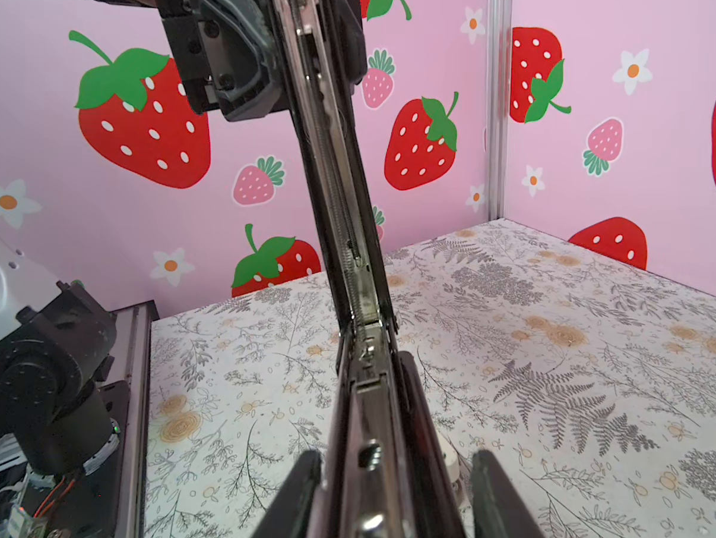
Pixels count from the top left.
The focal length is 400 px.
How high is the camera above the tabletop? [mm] 301 mm
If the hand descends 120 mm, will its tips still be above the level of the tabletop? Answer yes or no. Yes
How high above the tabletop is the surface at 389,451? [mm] 233 mm
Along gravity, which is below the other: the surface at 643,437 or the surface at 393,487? The surface at 643,437
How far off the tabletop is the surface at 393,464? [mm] 233 mm
